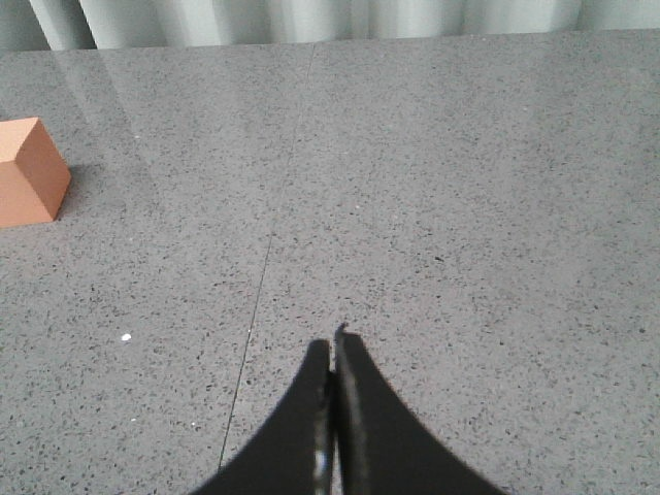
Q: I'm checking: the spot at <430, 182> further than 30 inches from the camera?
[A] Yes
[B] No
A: [B]
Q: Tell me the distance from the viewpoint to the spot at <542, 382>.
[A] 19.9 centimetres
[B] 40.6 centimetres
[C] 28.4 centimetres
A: [C]
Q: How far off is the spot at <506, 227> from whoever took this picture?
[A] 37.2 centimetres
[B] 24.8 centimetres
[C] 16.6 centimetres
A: [A]
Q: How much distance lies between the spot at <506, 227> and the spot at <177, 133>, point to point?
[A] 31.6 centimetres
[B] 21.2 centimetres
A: [A]
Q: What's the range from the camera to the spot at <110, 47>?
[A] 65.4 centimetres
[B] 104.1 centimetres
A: [A]
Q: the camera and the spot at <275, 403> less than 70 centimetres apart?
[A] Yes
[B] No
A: [A]
